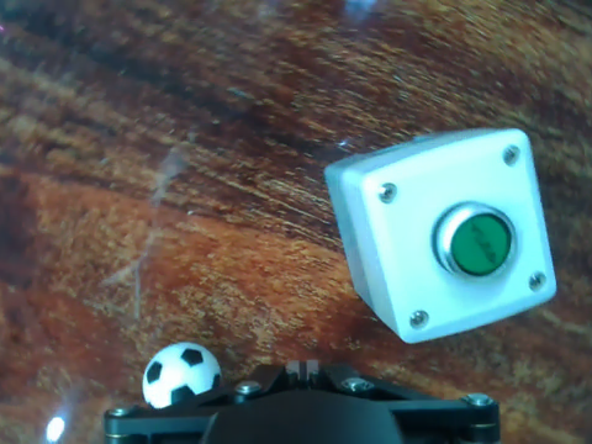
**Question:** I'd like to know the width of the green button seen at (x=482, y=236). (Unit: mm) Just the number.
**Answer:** 23

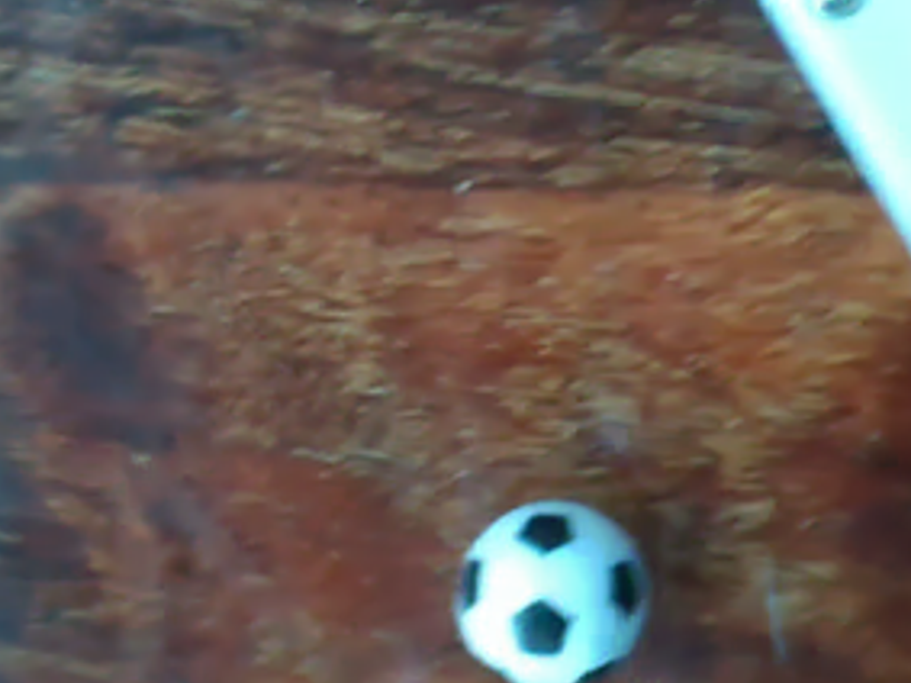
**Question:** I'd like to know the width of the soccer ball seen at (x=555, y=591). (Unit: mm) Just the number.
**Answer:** 34

